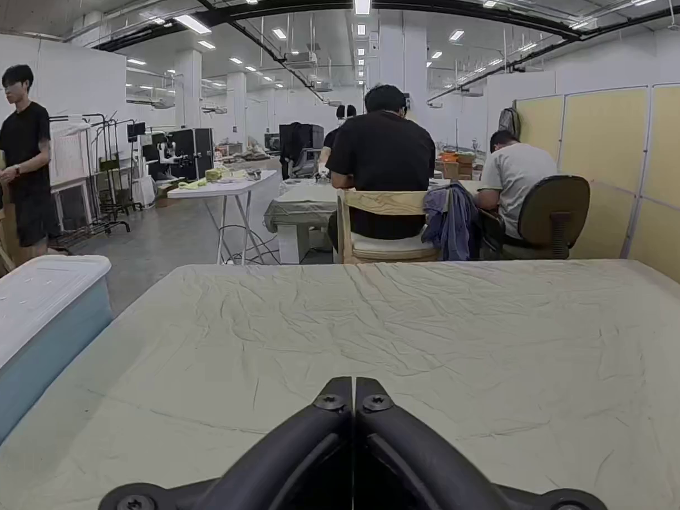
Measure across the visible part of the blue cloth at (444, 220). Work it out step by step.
Actual size ≈ 22.0 cm
Opposite edges: (427, 219), (476, 222)
Size in the image = √((476 − 427)² + (222 − 219)²) = 49 px
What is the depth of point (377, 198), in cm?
122.0
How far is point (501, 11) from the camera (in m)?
4.86
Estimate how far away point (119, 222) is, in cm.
325.9
